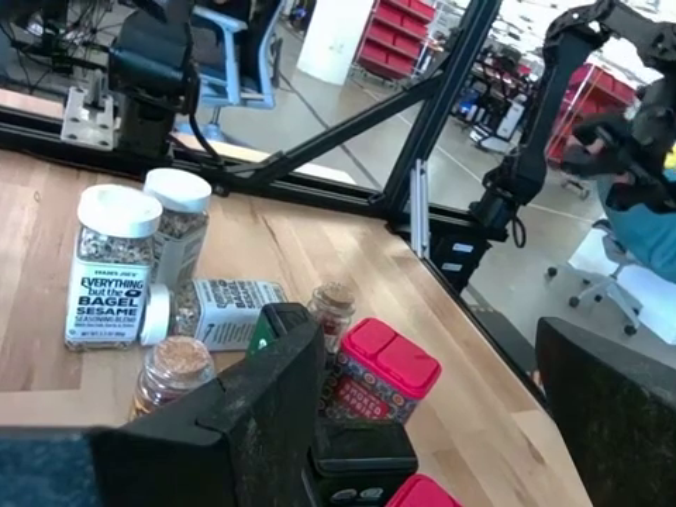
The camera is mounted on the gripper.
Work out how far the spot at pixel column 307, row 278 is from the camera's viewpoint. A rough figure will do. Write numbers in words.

Five hundred eight millimetres.

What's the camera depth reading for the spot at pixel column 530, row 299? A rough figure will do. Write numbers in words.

Two thousand six hundred thirty-six millimetres.

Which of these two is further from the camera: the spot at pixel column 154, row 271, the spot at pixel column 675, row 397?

The spot at pixel column 154, row 271.

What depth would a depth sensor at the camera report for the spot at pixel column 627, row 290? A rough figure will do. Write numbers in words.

Two thousand nine hundred sixty millimetres.

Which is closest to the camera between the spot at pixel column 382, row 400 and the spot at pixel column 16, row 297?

The spot at pixel column 382, row 400.

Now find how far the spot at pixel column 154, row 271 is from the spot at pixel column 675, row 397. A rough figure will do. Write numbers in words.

Three hundred forty-five millimetres.

